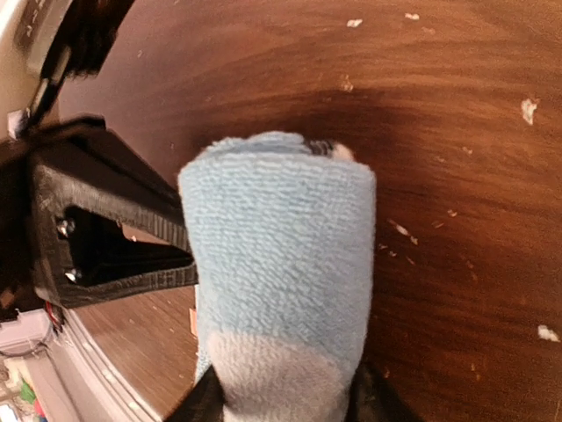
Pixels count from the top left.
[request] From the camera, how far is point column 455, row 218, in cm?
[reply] 8.0 centimetres
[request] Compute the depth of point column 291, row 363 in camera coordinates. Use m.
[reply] 0.065 metres
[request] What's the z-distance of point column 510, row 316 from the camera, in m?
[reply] 0.070 metres
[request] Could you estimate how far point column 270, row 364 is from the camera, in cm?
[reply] 6.6 centimetres
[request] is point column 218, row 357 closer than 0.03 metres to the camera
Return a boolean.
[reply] false
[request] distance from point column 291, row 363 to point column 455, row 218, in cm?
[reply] 6.2 centimetres
